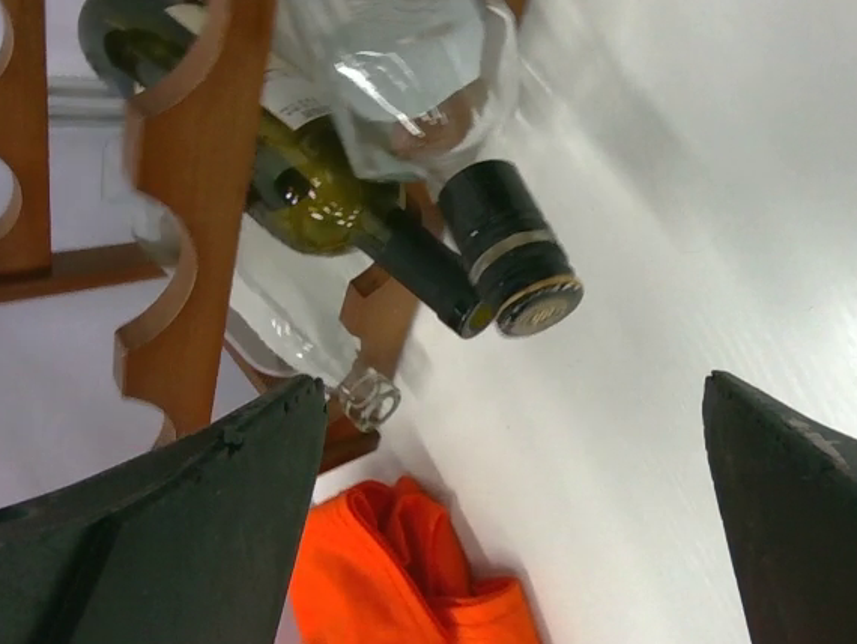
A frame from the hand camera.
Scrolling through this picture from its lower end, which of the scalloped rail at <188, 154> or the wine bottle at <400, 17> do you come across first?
The scalloped rail
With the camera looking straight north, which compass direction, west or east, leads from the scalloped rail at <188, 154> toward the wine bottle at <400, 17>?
East
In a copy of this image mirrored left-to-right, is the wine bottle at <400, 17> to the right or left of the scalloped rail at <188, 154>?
Left
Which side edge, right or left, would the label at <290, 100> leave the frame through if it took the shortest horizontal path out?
Left
